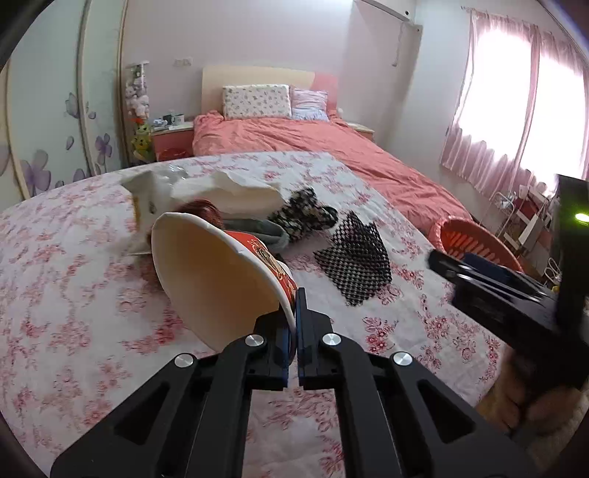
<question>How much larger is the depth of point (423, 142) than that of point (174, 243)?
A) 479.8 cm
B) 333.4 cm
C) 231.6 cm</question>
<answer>C</answer>
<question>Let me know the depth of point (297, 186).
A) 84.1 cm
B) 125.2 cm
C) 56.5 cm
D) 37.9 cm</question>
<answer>D</answer>
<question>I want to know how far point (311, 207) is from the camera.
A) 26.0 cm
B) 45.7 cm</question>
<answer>A</answer>
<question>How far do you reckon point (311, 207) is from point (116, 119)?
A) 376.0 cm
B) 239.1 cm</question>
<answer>B</answer>
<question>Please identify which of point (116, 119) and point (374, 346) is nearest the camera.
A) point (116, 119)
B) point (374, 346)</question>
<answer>B</answer>
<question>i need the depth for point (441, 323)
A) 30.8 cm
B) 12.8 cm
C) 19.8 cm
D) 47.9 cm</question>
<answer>C</answer>
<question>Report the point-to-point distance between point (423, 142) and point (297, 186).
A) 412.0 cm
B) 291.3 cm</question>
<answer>B</answer>
